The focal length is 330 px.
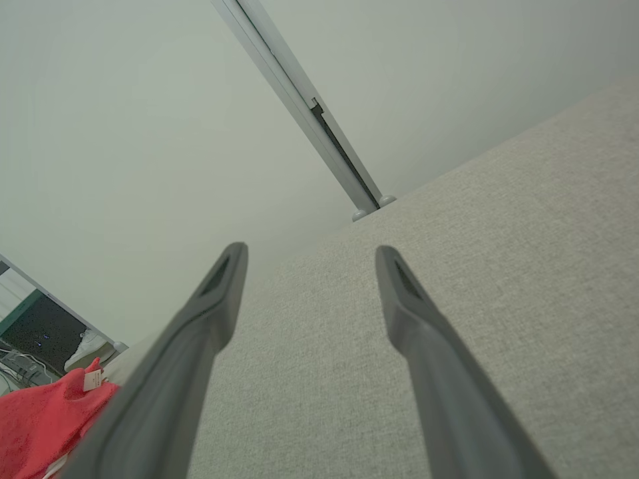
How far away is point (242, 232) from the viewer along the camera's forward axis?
78.7cm

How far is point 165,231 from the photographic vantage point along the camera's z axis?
2.656 feet

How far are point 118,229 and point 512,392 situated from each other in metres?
0.903

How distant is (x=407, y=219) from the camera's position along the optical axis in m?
0.364

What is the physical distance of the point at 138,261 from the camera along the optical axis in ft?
2.871

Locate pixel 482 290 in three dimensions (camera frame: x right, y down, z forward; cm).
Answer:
(11.5, 3.6, 22.9)

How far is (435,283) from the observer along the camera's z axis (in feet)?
0.851

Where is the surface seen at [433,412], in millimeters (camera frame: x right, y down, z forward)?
(23, 34, 65)

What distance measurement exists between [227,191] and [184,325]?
2.266 ft

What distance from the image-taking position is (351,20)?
532 millimetres

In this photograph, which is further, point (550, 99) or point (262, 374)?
point (550, 99)

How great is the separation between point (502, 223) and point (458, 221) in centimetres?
4.2

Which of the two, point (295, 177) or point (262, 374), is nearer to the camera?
point (262, 374)

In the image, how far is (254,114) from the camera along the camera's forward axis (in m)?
0.634

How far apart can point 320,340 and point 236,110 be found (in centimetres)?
51.2

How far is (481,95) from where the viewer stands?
573 millimetres

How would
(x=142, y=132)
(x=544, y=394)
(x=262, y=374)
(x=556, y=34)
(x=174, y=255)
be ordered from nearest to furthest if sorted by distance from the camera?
(x=544, y=394) < (x=262, y=374) < (x=556, y=34) < (x=142, y=132) < (x=174, y=255)

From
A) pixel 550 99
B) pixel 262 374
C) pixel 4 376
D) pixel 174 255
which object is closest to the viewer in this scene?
pixel 262 374

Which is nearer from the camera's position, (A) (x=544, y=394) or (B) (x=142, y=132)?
(A) (x=544, y=394)

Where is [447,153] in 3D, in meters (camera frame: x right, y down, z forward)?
(0.251, -0.169, 0.638)

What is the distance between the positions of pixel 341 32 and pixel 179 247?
617mm

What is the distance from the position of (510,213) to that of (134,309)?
1.046 meters

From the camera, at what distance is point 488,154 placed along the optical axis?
37.6 centimetres
